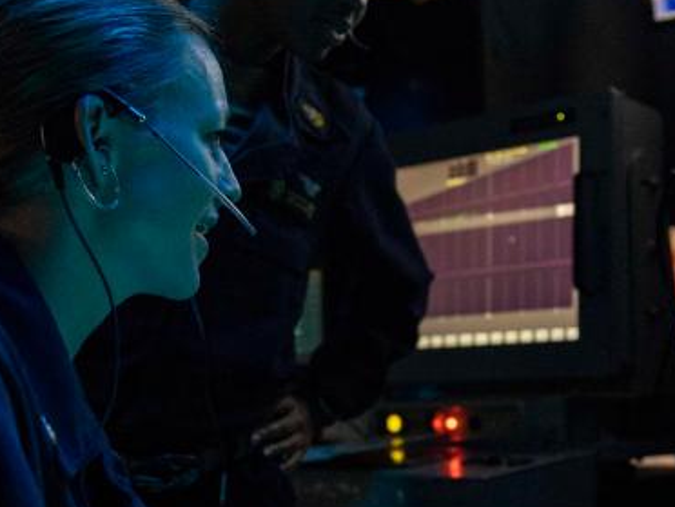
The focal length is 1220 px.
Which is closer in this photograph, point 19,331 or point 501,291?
point 19,331

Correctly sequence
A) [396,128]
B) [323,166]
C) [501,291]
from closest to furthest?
[323,166] → [501,291] → [396,128]

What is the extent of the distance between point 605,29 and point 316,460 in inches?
47.5

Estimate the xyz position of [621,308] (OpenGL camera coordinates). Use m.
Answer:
(0.51, -0.10, -2.15)

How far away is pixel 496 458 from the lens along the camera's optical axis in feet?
6.61

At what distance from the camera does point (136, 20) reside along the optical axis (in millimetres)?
977

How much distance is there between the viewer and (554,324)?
2.26 meters

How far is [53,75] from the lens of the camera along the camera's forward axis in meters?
0.92

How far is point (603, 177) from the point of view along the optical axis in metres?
2.19

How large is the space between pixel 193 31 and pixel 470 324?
4.82 ft

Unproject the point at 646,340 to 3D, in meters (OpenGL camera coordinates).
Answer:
(0.56, -0.16, -2.16)

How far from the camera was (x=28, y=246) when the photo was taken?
92 cm

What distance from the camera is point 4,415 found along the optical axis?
67 cm

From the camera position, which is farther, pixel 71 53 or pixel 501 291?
pixel 501 291

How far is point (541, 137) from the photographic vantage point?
231 cm

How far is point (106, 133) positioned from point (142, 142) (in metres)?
0.03

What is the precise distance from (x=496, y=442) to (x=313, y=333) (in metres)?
0.58

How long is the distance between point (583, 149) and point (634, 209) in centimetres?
14

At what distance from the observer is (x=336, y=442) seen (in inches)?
97.9

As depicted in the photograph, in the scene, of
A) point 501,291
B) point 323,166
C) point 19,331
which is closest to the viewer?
point 19,331

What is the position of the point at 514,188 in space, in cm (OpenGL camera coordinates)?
(34, 12, -237)

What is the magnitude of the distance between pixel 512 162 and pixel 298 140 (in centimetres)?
64
